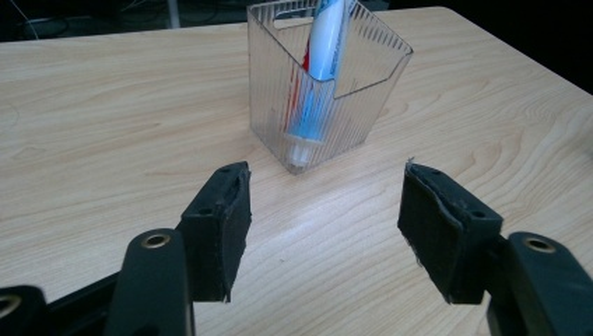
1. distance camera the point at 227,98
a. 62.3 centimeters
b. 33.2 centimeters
b
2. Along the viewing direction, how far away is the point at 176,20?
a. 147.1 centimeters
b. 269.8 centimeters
a
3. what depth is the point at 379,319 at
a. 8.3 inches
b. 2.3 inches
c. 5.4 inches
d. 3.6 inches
a
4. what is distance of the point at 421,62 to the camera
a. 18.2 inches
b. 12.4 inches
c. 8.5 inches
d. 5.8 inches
a
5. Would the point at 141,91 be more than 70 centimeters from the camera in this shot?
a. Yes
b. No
b
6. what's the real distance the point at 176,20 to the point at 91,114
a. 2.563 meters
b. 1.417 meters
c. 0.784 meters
b
